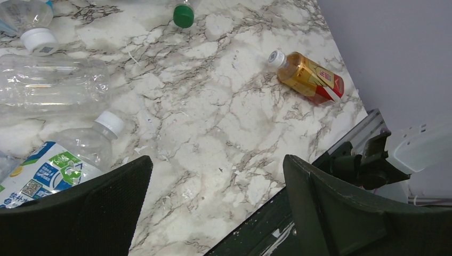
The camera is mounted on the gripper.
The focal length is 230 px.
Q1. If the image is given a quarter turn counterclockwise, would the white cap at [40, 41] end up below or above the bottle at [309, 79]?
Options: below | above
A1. below

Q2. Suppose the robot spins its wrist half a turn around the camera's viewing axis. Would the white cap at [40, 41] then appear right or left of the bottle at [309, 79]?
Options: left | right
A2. right

